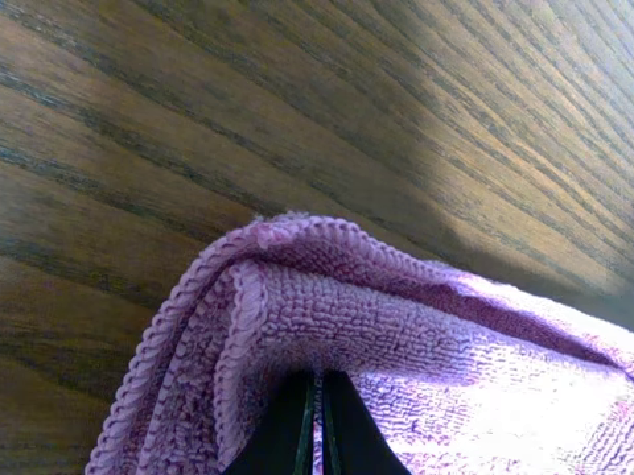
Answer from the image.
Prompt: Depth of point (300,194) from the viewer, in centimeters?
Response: 9.2 cm

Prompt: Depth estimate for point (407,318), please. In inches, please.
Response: 3.7 in

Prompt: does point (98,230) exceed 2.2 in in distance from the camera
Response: yes

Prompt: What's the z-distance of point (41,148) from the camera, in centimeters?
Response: 6.6 cm

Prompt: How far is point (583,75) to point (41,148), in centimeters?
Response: 15.8 cm

